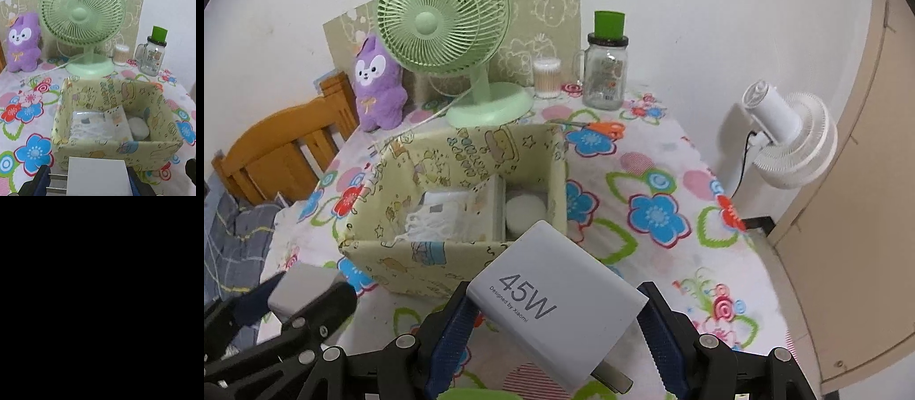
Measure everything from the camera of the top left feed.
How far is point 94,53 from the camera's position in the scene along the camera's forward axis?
614 millimetres

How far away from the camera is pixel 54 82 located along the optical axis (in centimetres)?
44.7

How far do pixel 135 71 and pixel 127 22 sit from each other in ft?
0.678

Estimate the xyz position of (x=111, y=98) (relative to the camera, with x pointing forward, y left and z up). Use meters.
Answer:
(0.318, -0.028, 0.000)

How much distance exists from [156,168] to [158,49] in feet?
1.295

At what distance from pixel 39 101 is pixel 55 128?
21.1 centimetres

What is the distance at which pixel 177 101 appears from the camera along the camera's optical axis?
438 millimetres

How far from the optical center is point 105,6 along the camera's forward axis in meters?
0.301

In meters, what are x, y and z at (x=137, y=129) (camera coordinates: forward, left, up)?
(0.295, -0.083, -0.063)

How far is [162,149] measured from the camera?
0.190 m

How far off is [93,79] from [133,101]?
10.3 centimetres

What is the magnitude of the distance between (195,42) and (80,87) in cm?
66.9

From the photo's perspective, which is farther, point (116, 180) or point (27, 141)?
point (27, 141)

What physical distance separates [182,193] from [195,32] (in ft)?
2.290

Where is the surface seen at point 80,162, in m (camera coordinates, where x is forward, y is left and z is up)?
(0.100, 0.012, -0.046)

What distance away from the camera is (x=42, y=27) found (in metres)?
0.507

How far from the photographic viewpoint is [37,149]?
0.264 m

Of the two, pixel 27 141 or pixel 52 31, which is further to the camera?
pixel 52 31

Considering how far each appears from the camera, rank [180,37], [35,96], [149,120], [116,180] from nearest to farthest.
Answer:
[116,180] < [149,120] < [35,96] < [180,37]

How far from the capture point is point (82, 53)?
59.9 centimetres

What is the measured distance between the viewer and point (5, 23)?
0.453 meters

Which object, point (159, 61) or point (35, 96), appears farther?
point (159, 61)

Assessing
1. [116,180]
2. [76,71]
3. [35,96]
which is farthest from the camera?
[76,71]
